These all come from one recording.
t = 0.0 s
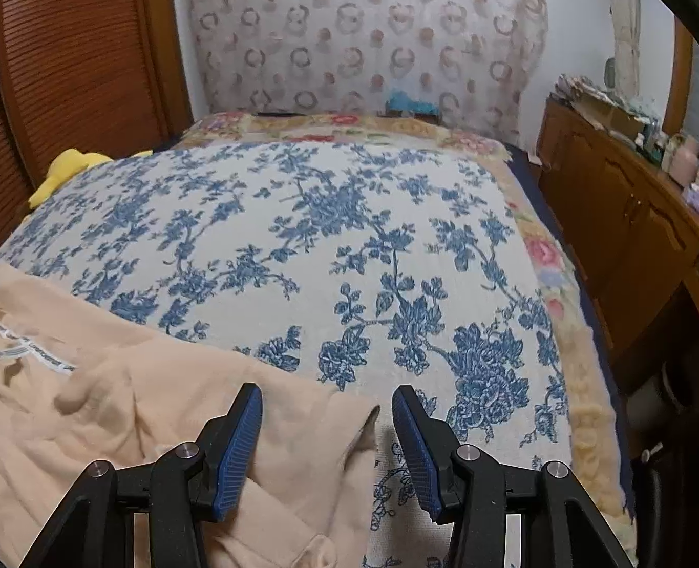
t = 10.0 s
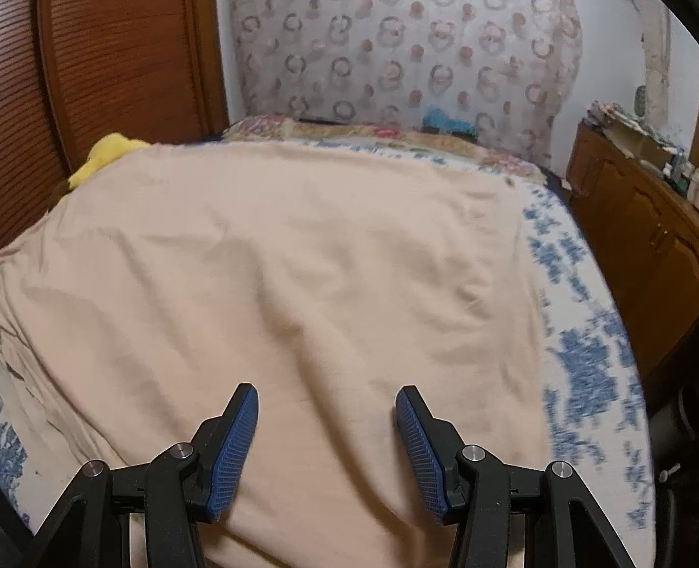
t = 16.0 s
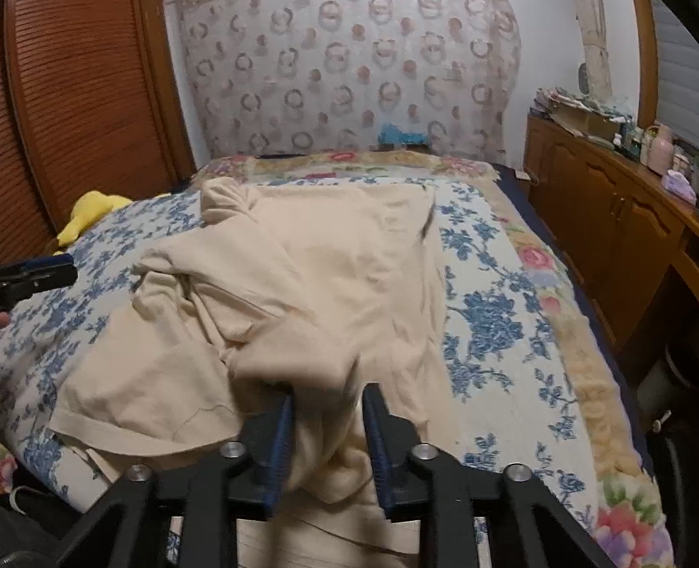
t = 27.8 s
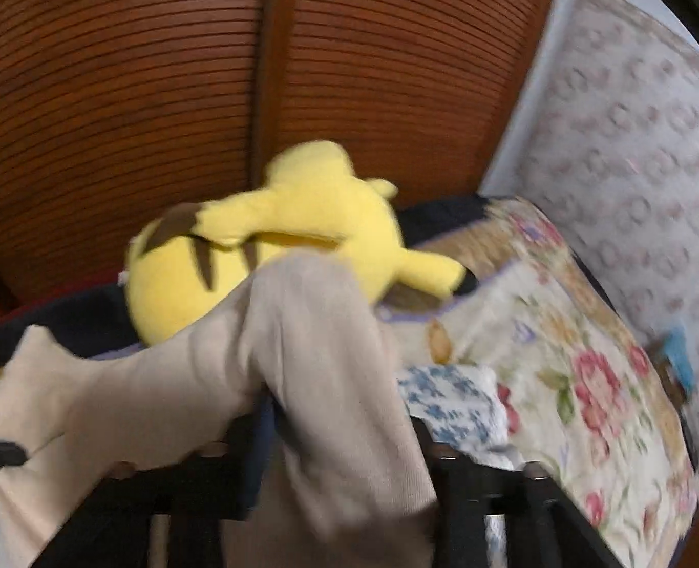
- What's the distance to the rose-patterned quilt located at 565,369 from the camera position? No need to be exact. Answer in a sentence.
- Along the camera's viewing axis, the rose-patterned quilt located at 565,369 is 61 centimeters out.
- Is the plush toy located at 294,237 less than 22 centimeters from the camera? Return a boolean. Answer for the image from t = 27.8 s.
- False
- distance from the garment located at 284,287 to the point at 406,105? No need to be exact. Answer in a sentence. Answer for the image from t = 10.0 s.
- The estimated distance from the point at 406,105 to the garment located at 284,287 is 205 centimeters.
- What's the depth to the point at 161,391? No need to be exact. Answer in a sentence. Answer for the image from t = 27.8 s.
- The point at 161,391 is at a depth of 13 centimeters.
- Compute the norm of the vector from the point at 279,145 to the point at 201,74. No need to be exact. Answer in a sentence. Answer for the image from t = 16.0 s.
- Measured point to point, the point at 279,145 and the point at 201,74 are 85 centimeters apart.
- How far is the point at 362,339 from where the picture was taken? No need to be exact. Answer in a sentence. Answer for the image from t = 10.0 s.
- The range from the camera to the point at 362,339 is 15 centimeters.
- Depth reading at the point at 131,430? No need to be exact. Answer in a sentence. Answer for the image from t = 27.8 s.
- The range from the camera to the point at 131,430 is 12 centimeters.
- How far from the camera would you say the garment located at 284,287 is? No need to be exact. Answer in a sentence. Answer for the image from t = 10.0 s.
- Looking through the camera, the garment located at 284,287 is about 18 centimeters away.
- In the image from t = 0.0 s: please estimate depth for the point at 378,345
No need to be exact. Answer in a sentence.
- The distance from the camera to the point at 378,345 is 16 centimeters.
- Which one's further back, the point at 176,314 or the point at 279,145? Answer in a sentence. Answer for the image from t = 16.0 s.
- Given the point at 176,314 and the point at 279,145, the farther one from the lens is the point at 279,145.
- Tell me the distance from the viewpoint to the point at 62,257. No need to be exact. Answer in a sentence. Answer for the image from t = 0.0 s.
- The depth at the point at 62,257 is 22 centimeters.
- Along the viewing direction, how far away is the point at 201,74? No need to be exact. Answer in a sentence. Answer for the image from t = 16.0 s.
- The image puts the point at 201,74 at a depth of 176 centimeters.
